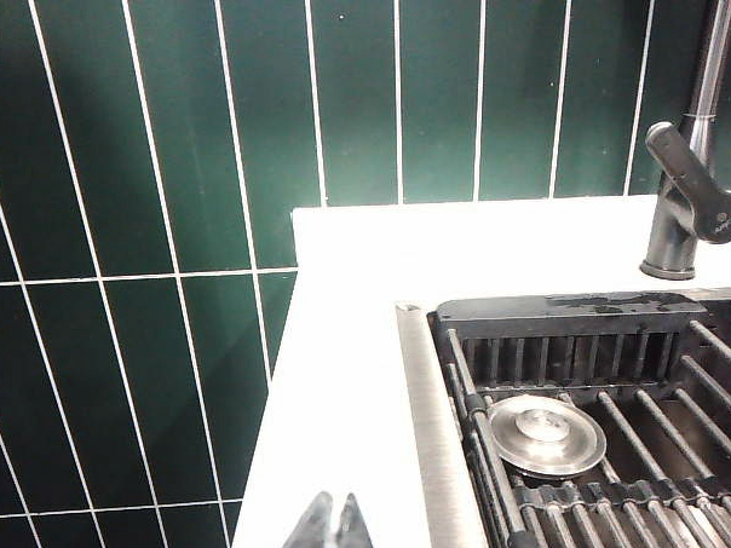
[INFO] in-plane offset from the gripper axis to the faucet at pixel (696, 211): Right 24.3 centimetres and down 7.3 centimetres.
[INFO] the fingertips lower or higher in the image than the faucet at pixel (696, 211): Lower.
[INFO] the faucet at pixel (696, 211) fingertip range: 42.6 centimetres.
